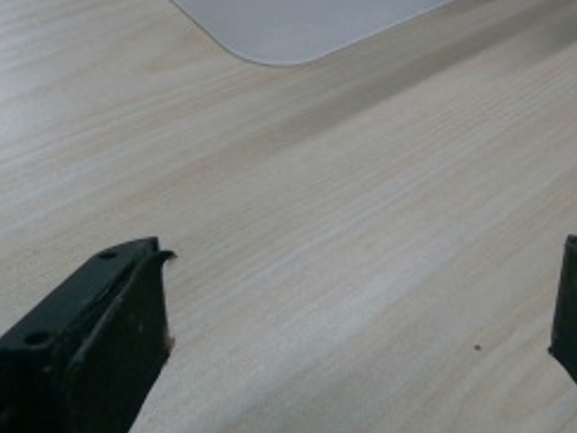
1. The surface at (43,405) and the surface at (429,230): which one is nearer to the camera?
The surface at (43,405).
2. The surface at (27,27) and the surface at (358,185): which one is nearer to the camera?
The surface at (358,185).
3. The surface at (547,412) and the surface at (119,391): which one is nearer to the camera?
The surface at (119,391).
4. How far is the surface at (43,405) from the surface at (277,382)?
Approx. 3.2 inches.
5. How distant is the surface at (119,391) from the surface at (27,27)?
Approx. 7.7 inches.
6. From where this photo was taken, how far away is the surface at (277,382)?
Approx. 5.4 inches.
